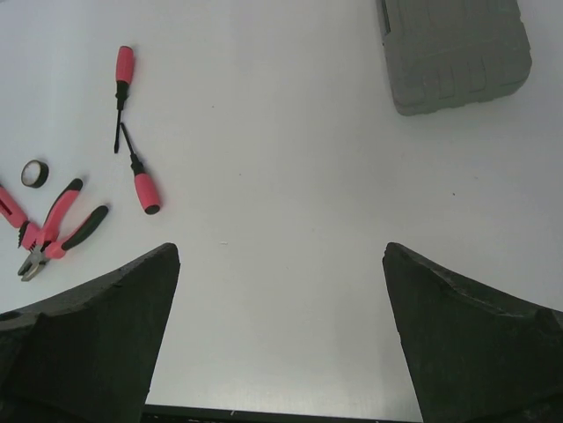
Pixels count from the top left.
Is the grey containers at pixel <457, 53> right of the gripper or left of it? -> Right.
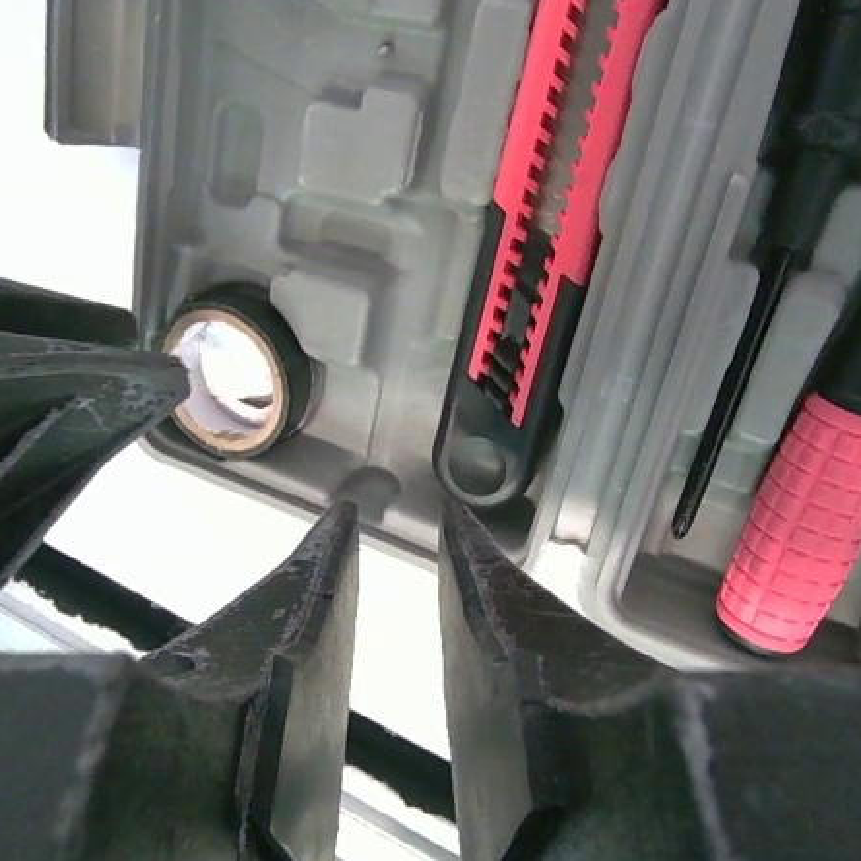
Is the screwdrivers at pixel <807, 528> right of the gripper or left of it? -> Right.
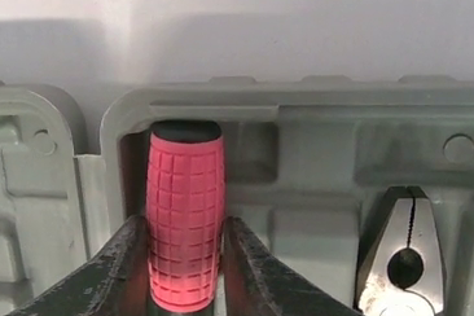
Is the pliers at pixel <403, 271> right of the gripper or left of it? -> Right.
